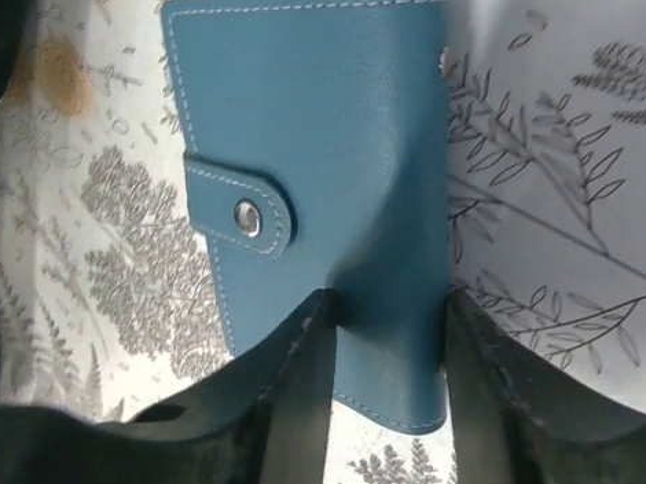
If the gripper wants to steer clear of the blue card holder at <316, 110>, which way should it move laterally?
right
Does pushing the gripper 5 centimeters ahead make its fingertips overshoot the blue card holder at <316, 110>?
yes
